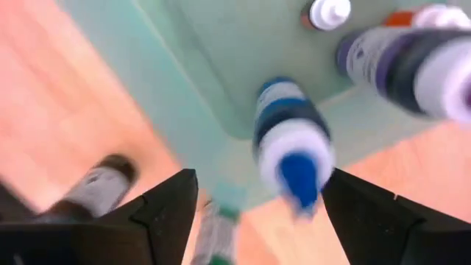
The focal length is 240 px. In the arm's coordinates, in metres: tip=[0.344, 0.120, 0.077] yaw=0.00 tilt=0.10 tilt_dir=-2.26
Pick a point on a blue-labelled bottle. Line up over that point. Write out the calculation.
Blue-labelled bottle: at (293, 150)
Where the gripper would land: (257, 113)
Gap right in the picture ~ 0.010 m
Gap up in the picture ~ 0.021 m (measured parallel to the ground, though from here the point appears below the landing spot)
Picture right, in the arm's axes = (cos(yaw), sin(yaw)) = (cos(0.00), sin(0.00)) = (1.000, 0.000)
Picture up, in the arm's axes = (-sin(yaw), cos(yaw)) = (0.000, 1.000)
Move = gap right * picture right + gap up * picture up = 0.010 * (1.000, 0.000) + 0.021 * (0.000, 1.000) = (0.010, 0.021) m
Goal = tip + move = (0.344, 0.120) + (0.010, 0.021) = (0.354, 0.141) m
Length of the move = sqrt(0.010**2 + 0.021**2) = 0.023 m
Lined up before moving (within 0.02 m)? 0.023 >= 0.02, so no
